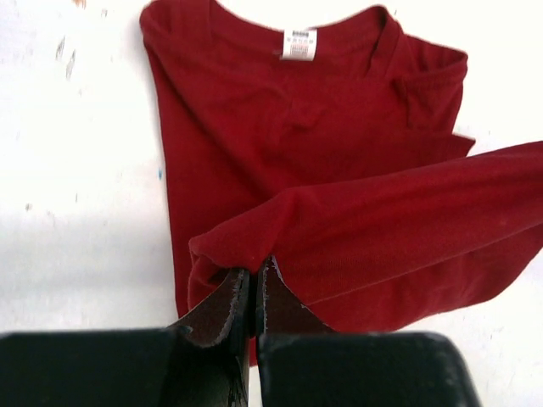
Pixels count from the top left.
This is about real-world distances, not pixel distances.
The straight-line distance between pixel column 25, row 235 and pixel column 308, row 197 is 6.7 in.
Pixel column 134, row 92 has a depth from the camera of 8.5 in.
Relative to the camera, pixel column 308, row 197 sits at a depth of 6.3 in.
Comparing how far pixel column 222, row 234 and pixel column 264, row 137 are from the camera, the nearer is pixel column 222, row 234.
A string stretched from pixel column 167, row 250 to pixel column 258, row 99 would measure 4.9 in.
